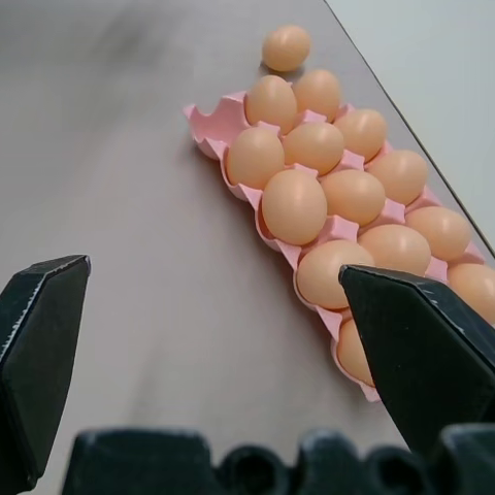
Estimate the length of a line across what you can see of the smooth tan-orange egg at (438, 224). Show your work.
True size ≈ 3.7 cm
Opposite edges: (424, 208), (462, 252)
Size in pixels = √((462 - 424)² + (252 - 208)²) = 58 px
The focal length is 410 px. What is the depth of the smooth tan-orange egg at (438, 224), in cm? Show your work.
Distance = focal length × true size / size in pixels = 410 × 3.7 / 58 = 26.2 cm
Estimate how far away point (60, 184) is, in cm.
27.5
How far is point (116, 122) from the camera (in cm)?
31.3
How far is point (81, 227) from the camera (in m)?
0.26
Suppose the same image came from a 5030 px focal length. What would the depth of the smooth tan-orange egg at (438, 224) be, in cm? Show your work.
Distance = focal length × true size / size in pixels = 5030 × 3.7 / 58 = 320.9 cm
